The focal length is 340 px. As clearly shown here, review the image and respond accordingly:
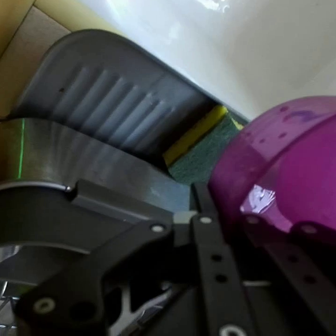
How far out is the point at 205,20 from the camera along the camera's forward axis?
1.479 feet

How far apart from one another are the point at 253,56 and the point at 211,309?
49.9 cm

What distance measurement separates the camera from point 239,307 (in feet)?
0.25

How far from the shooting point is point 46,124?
24.1cm

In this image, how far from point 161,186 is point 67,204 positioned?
9.8cm

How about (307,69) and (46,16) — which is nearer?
(46,16)

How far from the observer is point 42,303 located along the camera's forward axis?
83mm

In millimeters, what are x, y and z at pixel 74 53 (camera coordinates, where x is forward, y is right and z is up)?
(225, -62, 77)

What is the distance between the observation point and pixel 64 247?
18.2 cm

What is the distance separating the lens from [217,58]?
0.45 meters

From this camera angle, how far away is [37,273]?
0.701ft

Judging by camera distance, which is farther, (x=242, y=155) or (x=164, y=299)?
(x=242, y=155)

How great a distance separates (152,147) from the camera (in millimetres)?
300

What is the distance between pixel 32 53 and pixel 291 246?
24.1 cm

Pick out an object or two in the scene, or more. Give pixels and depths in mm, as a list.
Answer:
- bowl (250, 154): 140 mm

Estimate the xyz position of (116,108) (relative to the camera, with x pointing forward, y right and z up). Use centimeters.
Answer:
(26.3, -4.0, 4.6)

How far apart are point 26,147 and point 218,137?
147mm

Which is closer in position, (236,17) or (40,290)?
(40,290)
